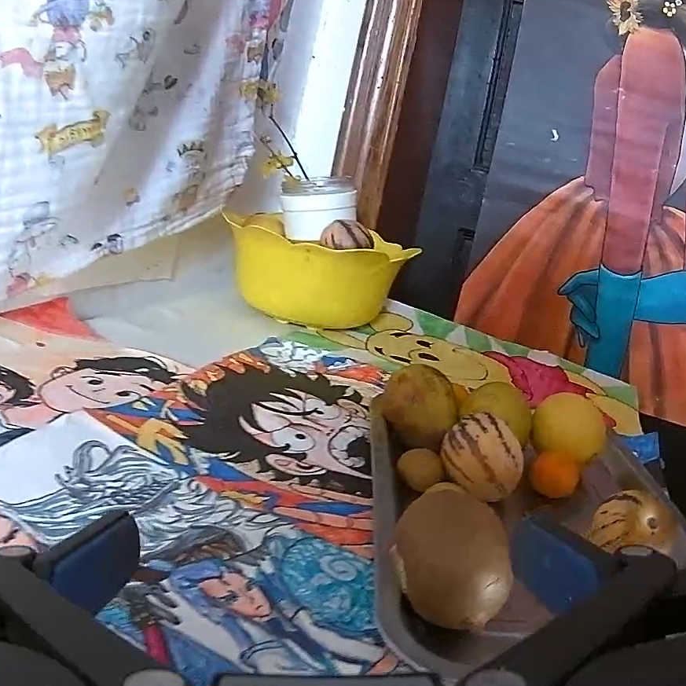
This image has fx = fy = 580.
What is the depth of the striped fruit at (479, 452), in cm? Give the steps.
Actual size ≈ 5.2 cm
Endpoints: (453, 426), (515, 488)
Apparent size = sqrt((515 - 453)^2 + (488 - 426)^2) = 88 px
Depth = focal length * actual size / apparent size = 580 * 5.2 / 88 = 34.3 cm
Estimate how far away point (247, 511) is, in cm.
28.6
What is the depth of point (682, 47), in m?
0.694
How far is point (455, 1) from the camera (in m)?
0.792
